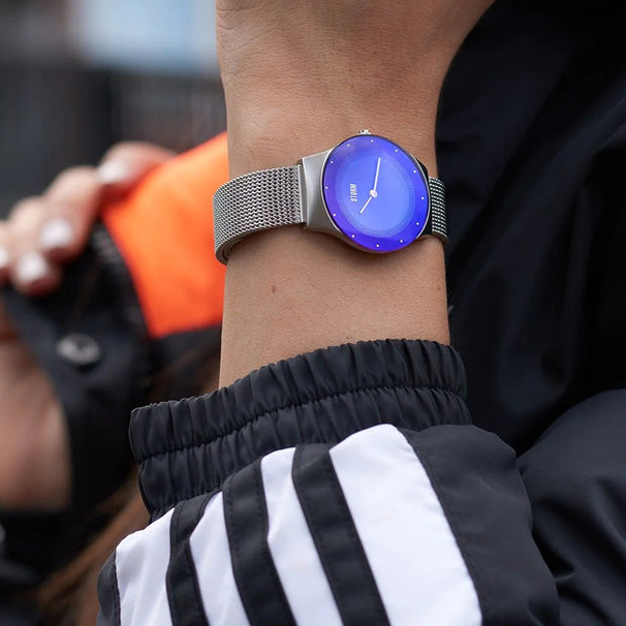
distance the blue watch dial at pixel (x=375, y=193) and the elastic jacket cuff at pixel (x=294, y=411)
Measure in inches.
Roughly 2.5 inches
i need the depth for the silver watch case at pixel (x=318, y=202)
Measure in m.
Roughly 0.413 metres
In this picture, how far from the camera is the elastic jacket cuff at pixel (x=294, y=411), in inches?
Roughly 16.0 inches
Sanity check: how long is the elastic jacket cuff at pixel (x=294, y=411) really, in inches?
Roughly 3.4 inches
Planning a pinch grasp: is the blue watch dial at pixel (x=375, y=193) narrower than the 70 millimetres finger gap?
Yes
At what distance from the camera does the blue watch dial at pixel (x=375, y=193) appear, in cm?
Roughly 42.6 centimetres
